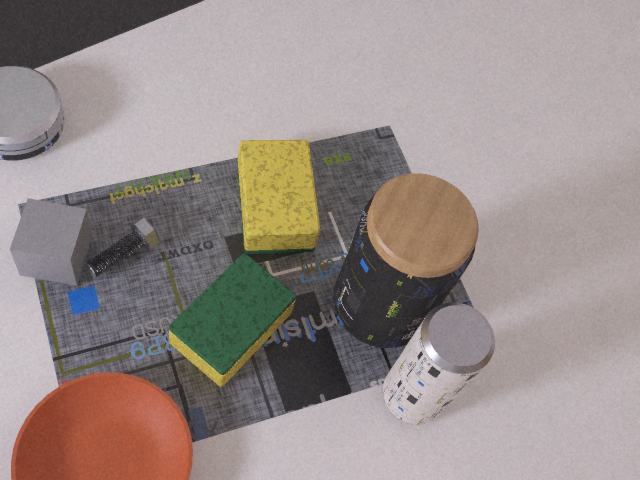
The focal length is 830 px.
Measured in 3D, the distance from the sponge located at (231, 319) to the surface at (77, 467) is 6.3 in.
Seen from the camera, the block located at (51, 241) lies at a depth of 25.9 in.
The block located at (51, 241) and the bolt located at (124, 247) sit about 2.5 in from each other.
